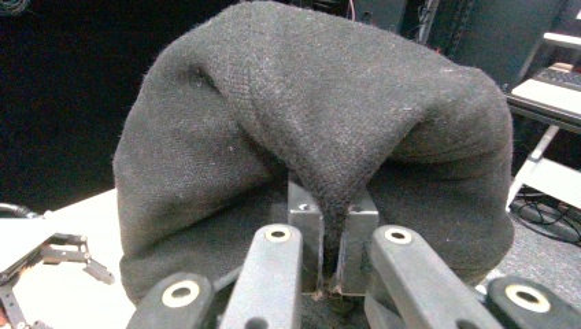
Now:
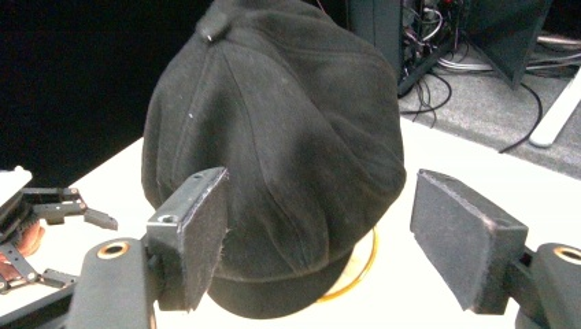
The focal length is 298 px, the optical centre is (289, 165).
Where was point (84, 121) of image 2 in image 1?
[60, 137]
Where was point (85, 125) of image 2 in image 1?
[59, 141]
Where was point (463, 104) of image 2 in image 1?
hidden
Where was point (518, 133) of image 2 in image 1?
hidden
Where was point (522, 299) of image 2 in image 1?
on the gripper
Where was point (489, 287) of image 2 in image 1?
on the gripper
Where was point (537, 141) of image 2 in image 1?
hidden
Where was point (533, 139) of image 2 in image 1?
hidden
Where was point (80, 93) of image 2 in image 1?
[67, 111]
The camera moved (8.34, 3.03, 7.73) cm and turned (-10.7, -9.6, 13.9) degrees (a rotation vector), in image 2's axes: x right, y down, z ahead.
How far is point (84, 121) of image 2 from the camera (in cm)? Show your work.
In image 1: (60, 137)
Lens distortion: small
Corrected for the turn = (60, 137) rotated by (10.7, 9.6, -13.9) degrees = (121, 132)
Disparity in x = 121 - 84 = 37 px
Pixels from centre = 121 - 289 = -168 px
Depth = (focal length × move right - pixels from centre × move ahead) / disparity = (298 × 8.34 - (-168) × 7.73) / 37 = (2485.32 - (-1298.64)) / 37 = 3783.96 / 37 = 102.3 cm
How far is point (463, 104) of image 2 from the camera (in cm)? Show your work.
In image 1: hidden, so can't triangulate
Estimated depth ≈ 134.4 cm
